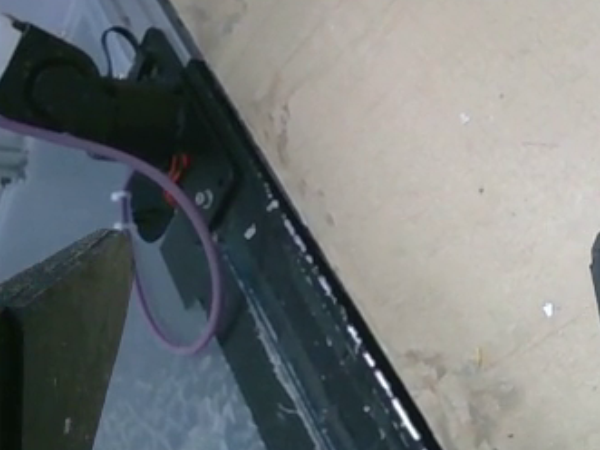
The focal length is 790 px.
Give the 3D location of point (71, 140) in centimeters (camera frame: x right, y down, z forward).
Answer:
(-15.2, -5.8, 53.9)

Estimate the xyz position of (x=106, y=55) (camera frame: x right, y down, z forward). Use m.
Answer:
(-0.181, -0.160, 0.743)

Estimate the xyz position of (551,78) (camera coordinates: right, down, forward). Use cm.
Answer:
(11.6, -6.7, 34.8)

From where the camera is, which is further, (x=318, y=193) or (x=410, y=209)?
(x=318, y=193)

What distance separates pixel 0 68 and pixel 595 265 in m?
0.447

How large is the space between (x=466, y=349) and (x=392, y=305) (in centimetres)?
5.7

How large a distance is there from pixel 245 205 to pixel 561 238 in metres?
0.253

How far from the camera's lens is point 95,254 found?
13.4 cm

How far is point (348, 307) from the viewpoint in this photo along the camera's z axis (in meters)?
0.461

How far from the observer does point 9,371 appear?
0.104 m

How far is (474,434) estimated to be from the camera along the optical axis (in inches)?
14.99

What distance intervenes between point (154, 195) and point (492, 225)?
33.4 cm

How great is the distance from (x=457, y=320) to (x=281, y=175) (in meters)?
0.176

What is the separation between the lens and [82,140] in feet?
1.783

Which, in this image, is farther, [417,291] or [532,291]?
[417,291]

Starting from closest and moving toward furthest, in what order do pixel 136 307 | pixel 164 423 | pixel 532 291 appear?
1. pixel 532 291
2. pixel 164 423
3. pixel 136 307

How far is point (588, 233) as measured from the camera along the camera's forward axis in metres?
0.331

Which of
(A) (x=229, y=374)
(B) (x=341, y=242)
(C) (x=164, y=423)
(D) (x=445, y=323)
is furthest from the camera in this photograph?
(C) (x=164, y=423)

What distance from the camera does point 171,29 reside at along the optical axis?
650 mm

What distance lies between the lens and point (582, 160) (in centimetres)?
33.4

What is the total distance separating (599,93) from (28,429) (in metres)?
0.286

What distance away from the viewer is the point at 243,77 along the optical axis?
562mm

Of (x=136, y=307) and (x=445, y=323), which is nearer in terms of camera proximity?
(x=445, y=323)
